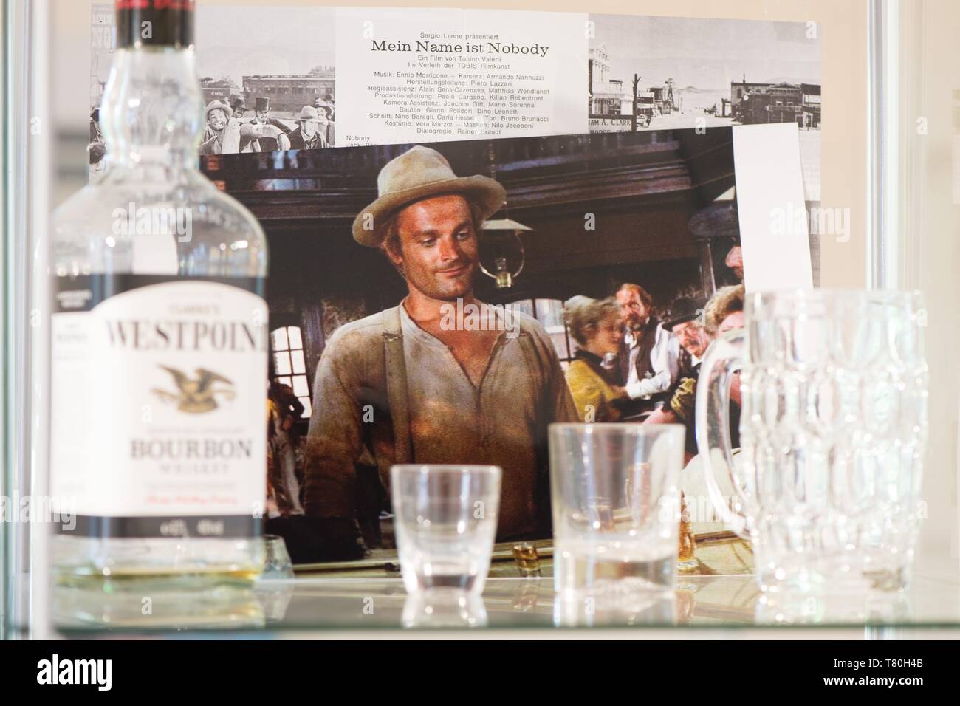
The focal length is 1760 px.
1. Not the length, the width: how wide is the glass tumbler at pixel (444, 524)? In cm, please. Answer in JSON.
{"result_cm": 4.1}
2. Edge to edge, how wide is the shot glass at pixel (614, 508)? In cm, please. Answer in JSON.
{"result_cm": 5.1}
3. Teleop here, how wide is the beer mug so I can set the jaws? In cm, please. Answer in JSON.
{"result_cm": 9.4}
4. i need the depth for the beer mug
In cm, please. Answer in JSON.
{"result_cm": 72.9}
